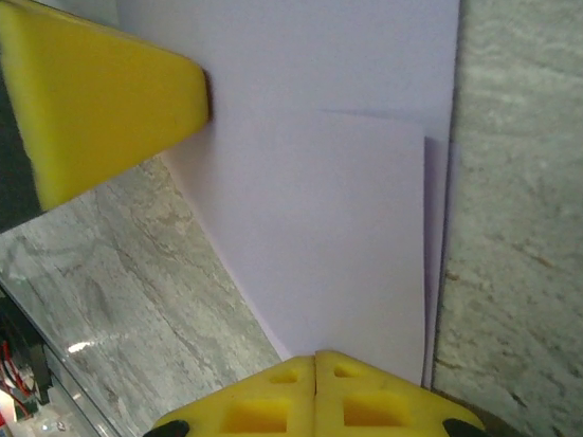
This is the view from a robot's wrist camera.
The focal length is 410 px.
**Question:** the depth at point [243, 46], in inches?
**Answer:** About 3.4 in from the camera.

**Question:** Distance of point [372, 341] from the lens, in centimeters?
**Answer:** Its depth is about 8.1 cm.

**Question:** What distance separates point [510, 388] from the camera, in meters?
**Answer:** 0.064 m from the camera.

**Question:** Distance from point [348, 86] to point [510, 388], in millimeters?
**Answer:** I get 56 mm.

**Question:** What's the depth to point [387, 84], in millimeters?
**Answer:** Close to 65 mm.

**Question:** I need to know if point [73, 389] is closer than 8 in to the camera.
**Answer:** no

